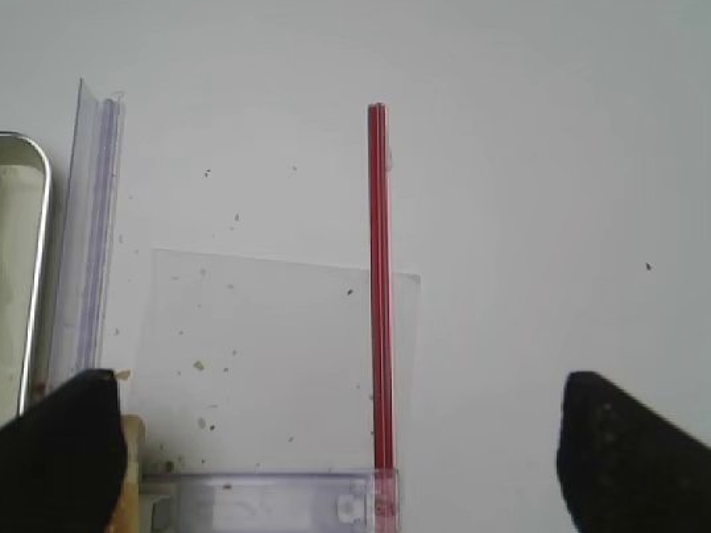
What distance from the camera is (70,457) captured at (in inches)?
3.89

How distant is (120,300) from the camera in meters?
0.37

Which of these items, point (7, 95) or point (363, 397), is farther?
point (7, 95)

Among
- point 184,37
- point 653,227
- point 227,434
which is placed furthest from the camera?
point 184,37

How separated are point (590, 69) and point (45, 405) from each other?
38.8cm

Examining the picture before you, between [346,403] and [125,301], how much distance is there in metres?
0.14

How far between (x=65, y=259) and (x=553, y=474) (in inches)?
11.63

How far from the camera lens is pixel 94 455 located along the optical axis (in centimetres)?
10.7

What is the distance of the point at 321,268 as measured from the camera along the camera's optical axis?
1.220 ft

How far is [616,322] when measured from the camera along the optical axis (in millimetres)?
367

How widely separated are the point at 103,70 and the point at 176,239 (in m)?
0.12

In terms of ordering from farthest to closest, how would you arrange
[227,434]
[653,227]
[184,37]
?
[184,37] → [653,227] → [227,434]

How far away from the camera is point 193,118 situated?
39.3 cm

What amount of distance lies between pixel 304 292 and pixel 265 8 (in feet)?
0.62

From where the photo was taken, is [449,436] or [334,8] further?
[334,8]

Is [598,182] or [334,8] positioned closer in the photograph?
[598,182]

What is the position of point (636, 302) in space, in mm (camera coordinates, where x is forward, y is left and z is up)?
(370, -158, -20)

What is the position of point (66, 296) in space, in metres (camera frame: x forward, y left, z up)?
(0.366, 0.164, -0.017)

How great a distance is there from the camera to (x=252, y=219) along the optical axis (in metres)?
0.38

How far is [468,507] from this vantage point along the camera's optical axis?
344 mm

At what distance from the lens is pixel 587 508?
4.32 inches

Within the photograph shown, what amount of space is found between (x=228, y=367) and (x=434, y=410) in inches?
4.55

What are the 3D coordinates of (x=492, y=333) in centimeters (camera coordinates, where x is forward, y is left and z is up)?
(36.5, -7.7, -3.7)
